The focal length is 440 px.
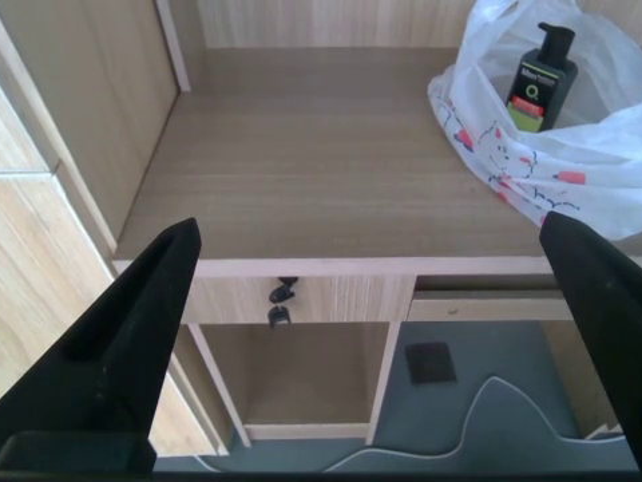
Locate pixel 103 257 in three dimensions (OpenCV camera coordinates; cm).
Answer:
(-22.2, 1.9, 44.7)

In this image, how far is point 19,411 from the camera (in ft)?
0.234

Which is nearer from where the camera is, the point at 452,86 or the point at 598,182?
the point at 598,182

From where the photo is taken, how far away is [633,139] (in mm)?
380

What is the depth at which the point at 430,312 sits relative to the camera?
21.80 inches

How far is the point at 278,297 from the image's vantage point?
1.594ft

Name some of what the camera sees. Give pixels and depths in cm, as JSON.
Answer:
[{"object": "bag", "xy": [595, 159], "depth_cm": 40.1}, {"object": "key", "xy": [282, 296], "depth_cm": 48.8}]

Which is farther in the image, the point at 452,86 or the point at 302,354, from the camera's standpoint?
the point at 302,354

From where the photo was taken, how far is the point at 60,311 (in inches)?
20.08

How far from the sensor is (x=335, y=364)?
989 millimetres

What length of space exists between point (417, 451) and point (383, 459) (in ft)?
0.275

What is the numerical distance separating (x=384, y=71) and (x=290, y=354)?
63.6 centimetres

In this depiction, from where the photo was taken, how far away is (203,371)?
74.3 centimetres

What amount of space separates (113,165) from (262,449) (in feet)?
2.563

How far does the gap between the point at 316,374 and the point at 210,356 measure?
0.372 m

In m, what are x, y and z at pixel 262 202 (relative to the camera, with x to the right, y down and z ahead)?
(-0.066, -0.041, 0.502)

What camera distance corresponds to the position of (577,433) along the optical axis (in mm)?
1009

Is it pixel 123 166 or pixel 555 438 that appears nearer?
pixel 123 166
